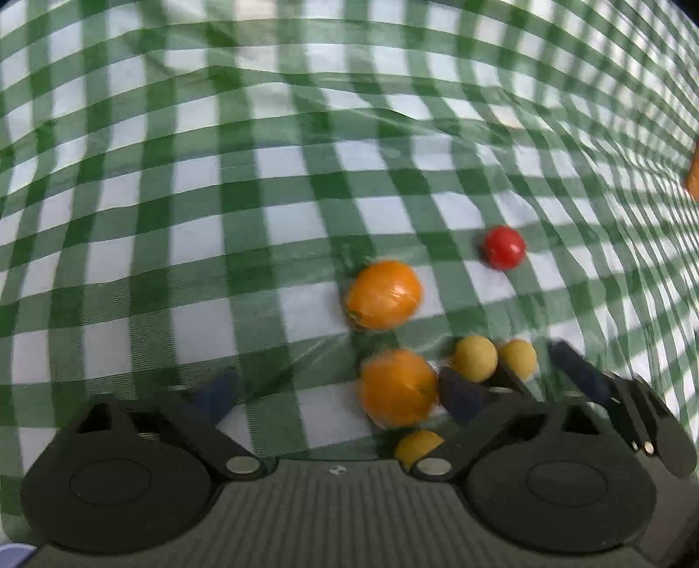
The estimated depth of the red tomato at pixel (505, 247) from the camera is 193 millimetres.
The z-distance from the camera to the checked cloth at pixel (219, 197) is 193 millimetres.
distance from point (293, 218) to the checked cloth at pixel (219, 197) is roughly 52 millimetres
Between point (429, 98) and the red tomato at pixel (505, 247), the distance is 161 millimetres.
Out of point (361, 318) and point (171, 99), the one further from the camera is point (171, 99).
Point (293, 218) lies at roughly 194 millimetres from the camera.
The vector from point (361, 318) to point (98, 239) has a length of 175 millimetres.
